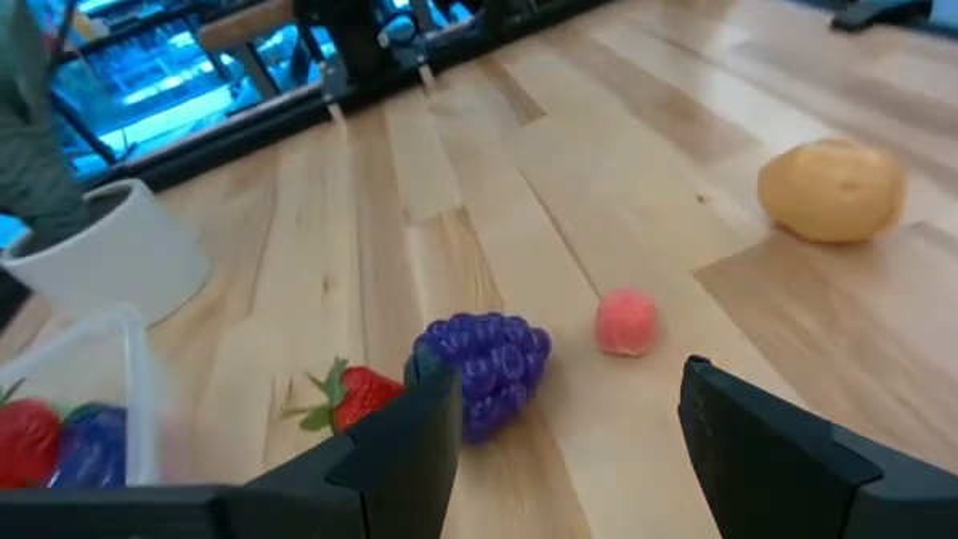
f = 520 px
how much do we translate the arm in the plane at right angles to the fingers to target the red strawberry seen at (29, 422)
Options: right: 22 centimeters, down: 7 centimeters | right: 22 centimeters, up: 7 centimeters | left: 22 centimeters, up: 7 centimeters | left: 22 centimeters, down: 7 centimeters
left: 22 centimeters, down: 7 centimeters

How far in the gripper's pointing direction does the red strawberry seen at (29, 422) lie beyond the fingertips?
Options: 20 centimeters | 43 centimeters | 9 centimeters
9 centimeters

